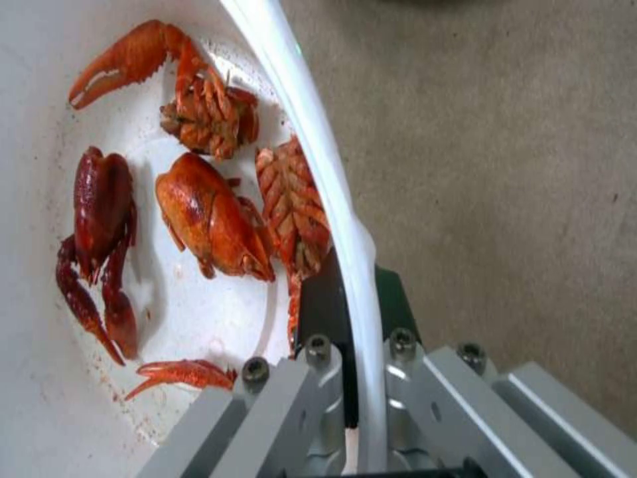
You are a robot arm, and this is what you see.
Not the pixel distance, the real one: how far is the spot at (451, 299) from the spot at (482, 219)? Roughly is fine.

147 millimeters.

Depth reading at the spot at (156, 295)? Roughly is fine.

182 millimeters.

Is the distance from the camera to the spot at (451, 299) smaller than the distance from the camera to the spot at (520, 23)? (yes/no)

No.

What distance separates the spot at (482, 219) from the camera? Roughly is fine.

672 millimeters.

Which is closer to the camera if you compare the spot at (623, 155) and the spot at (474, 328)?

The spot at (623, 155).

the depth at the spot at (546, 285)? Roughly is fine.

636 millimeters.

